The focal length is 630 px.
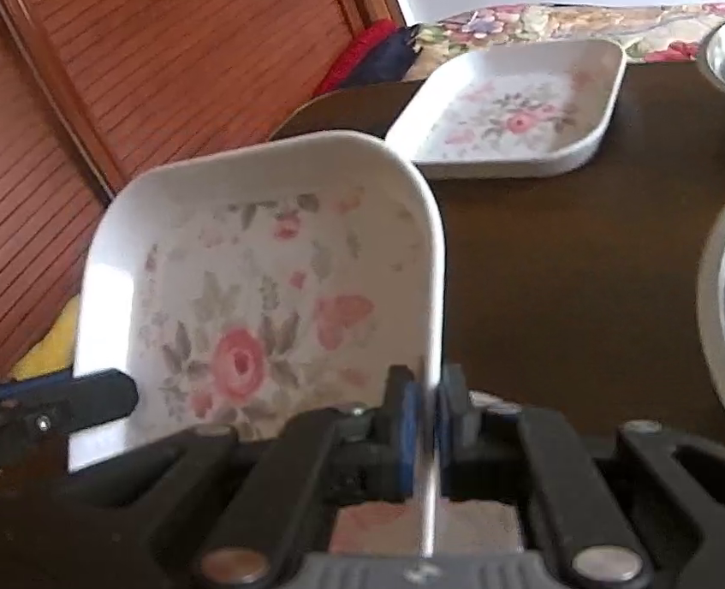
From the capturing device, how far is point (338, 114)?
20.20 inches

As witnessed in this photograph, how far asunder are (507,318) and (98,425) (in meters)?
0.177

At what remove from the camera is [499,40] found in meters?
1.266

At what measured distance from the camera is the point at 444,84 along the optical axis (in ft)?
1.462

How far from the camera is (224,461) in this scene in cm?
8.5

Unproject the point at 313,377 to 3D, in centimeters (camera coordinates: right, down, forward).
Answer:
(-1.3, 2.2, 16.6)

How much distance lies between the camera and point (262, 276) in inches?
7.20

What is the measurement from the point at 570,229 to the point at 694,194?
66mm

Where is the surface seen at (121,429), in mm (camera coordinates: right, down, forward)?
(-78, 44, 191)

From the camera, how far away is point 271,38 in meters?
1.132

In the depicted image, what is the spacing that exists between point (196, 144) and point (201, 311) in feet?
2.974

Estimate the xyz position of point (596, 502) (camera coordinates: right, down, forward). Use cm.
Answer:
(2.6, 2.4, 6.7)

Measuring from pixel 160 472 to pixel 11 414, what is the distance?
12.0 centimetres

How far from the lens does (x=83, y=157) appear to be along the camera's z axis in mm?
861

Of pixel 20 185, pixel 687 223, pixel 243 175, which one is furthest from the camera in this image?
pixel 20 185

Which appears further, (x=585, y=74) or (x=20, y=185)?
(x=20, y=185)

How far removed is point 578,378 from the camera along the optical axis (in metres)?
0.240

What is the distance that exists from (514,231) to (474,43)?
1.100 meters

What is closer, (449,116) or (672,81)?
(672,81)

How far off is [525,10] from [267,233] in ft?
4.528

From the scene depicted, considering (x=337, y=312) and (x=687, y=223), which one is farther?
(x=687, y=223)

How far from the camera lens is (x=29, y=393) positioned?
182mm

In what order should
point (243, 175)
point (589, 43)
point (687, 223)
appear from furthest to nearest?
point (589, 43) → point (687, 223) → point (243, 175)
